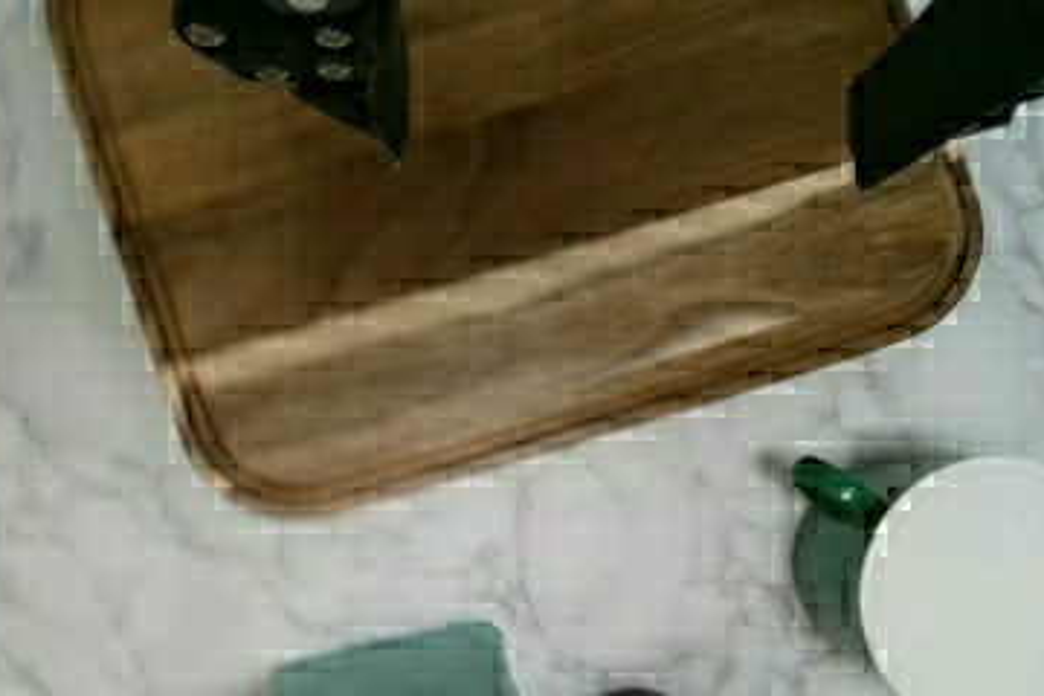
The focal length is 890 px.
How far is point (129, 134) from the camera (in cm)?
41.5
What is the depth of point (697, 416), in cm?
43.0
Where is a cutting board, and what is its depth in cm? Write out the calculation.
Location: (517, 274)
Edge pixels: (123, 258), (978, 258)
Size in pixels = 978 - 123 = 855 px
Physical size ~ 40.7 cm
Depth = focal length * physical size / size in pixels = 890 * 40.7 / 855 = 42.4 cm
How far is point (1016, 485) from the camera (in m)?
0.358
